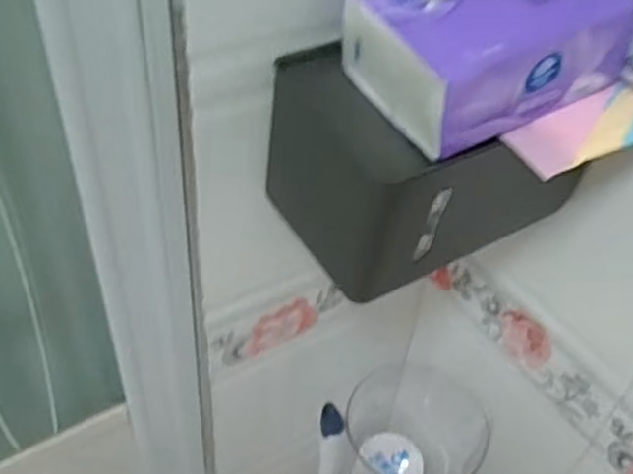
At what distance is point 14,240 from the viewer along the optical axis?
0.44 meters

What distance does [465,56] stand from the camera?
13.68 inches

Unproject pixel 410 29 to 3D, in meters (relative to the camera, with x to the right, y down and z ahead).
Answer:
(0.049, -0.108, 0.364)

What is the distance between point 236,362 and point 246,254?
13.2 centimetres

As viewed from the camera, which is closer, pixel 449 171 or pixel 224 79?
pixel 449 171

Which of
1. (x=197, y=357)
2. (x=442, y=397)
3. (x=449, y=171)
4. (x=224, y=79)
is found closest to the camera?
(x=449, y=171)

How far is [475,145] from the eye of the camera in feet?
1.26

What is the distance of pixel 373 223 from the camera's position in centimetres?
40.2

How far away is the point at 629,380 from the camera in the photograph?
535 mm

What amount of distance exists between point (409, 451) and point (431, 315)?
205mm

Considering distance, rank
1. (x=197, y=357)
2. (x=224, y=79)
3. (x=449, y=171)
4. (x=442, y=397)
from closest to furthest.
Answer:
1. (x=449, y=171)
2. (x=224, y=79)
3. (x=197, y=357)
4. (x=442, y=397)

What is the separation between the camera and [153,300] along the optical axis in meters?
0.52

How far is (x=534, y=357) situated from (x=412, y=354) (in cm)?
19.6

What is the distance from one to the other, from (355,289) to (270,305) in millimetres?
184

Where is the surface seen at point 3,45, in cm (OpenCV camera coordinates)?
(-17.0, -10.4, 38.4)

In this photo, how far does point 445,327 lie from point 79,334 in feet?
1.17

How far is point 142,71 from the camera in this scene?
1.290 feet

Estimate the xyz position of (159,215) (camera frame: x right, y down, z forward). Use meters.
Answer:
(-0.104, -0.014, 0.469)

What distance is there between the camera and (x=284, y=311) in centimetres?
61.7

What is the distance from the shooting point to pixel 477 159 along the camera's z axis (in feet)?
1.29

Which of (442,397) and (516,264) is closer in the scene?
(516,264)

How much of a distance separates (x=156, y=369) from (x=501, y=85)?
0.36 m

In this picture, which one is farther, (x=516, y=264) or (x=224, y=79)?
(x=516, y=264)
